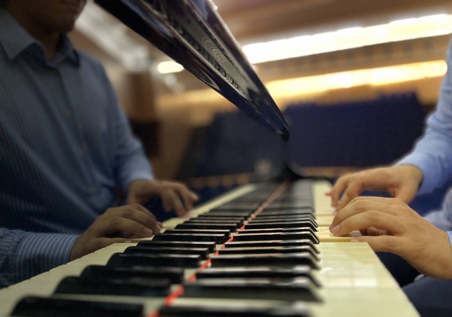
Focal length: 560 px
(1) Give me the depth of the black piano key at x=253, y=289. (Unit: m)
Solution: 0.392 m
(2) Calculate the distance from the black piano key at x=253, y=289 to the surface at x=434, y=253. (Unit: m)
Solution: 0.175 m
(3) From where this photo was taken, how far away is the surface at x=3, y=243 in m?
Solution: 0.530 m
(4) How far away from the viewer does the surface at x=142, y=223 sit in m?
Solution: 0.520 m
